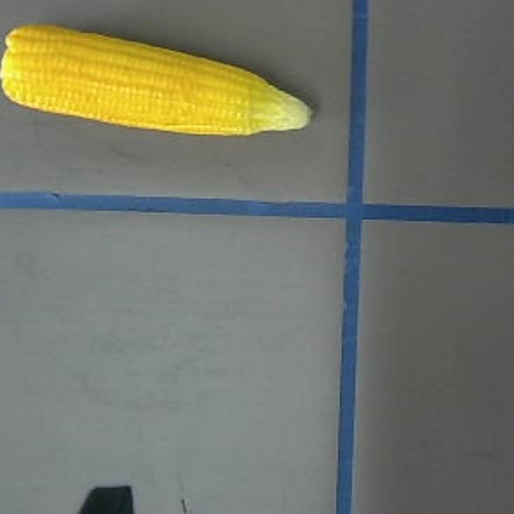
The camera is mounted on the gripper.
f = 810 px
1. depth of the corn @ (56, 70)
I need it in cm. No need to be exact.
About 46 cm
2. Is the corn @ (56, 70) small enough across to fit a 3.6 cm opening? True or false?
False
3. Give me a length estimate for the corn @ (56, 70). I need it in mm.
About 181 mm
